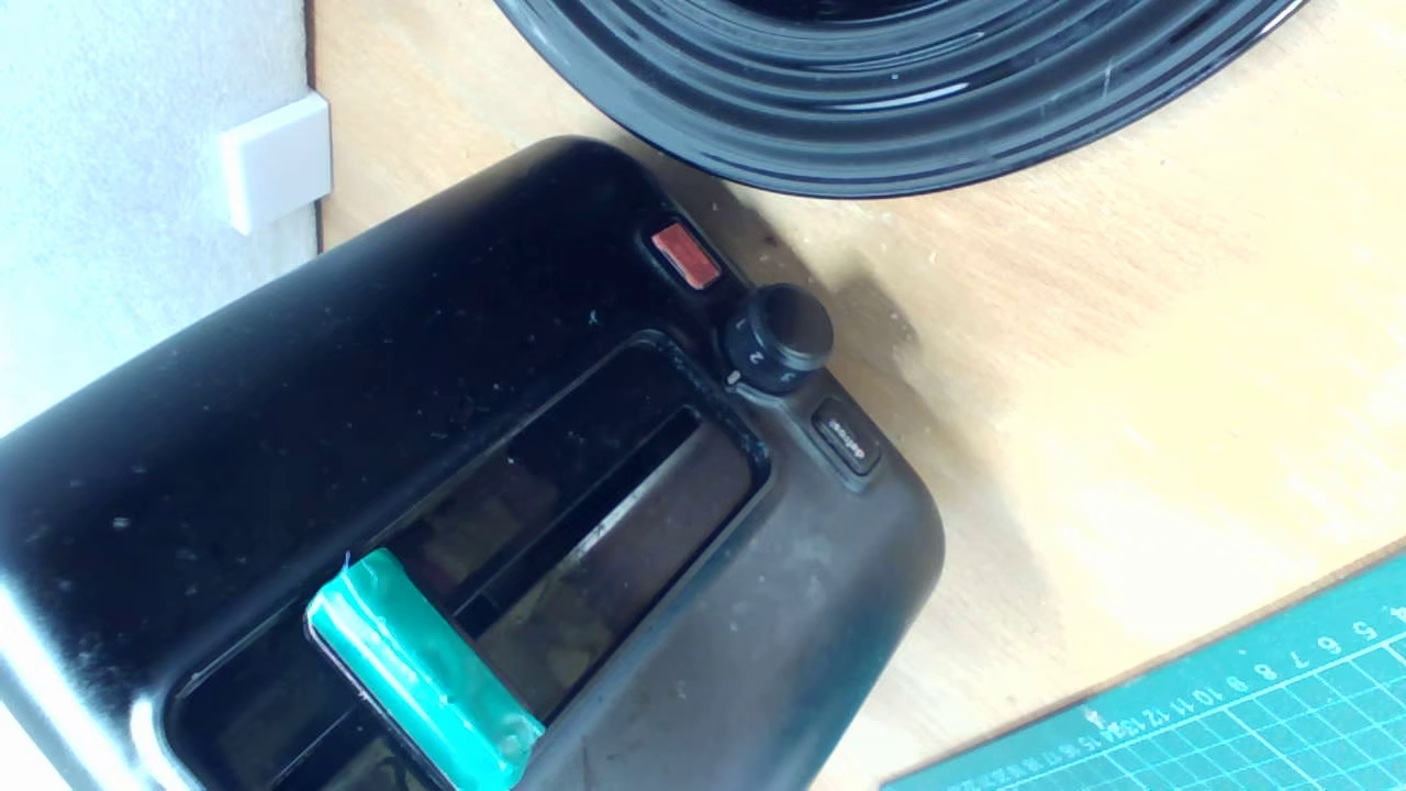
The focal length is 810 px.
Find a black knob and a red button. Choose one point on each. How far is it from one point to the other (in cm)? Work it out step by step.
Black knob: pixel (778, 333), depth: about 26.7 cm
Red button: pixel (676, 243), depth: about 28.7 cm
Gap in the image plane: about 4.8 cm
Depth gap = 28.7 - 26.7 = 2.0 cm
Distance = sqrt(gap in the image plane^2 + depth gap^2) = sqrt(4.8^2 + 2.0^2) = 5.2 cm
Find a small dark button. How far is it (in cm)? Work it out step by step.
Position in the image: (847, 430)
Edges: (821, 406), (876, 462)
Span in the image = sqrt((876 - 821)^2 + (462 - 406)^2) = 78 px
Actual span: about 2.9 cm
Depth = focal length * actual span / span in the image = 810 * 2.9 / 78 = 30.1 cm
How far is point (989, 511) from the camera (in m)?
0.33
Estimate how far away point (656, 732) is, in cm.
21.0
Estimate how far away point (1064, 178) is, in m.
0.24
